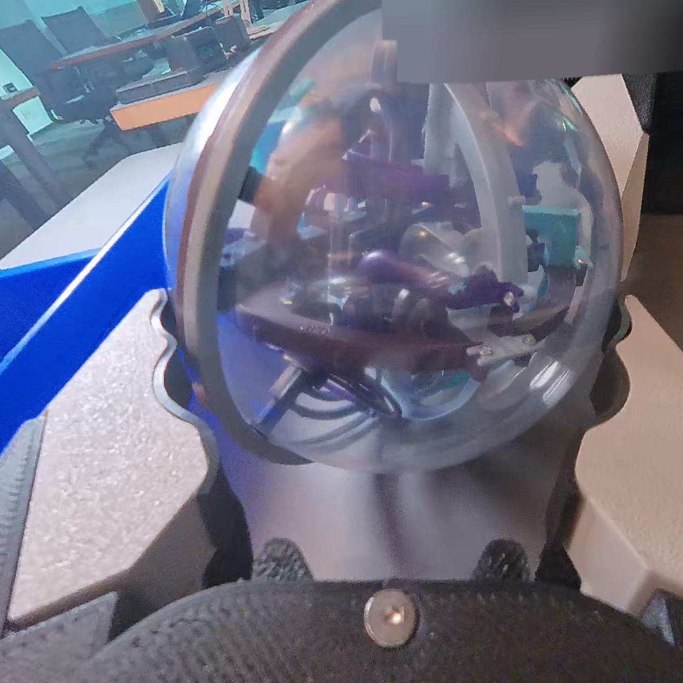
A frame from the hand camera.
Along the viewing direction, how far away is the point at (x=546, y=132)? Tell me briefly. Depth: 4.2 inches.
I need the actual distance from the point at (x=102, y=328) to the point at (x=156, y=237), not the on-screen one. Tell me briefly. Somewhere around 2.6 inches.
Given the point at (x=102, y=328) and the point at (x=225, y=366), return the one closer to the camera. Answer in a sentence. The point at (x=225, y=366) is closest.
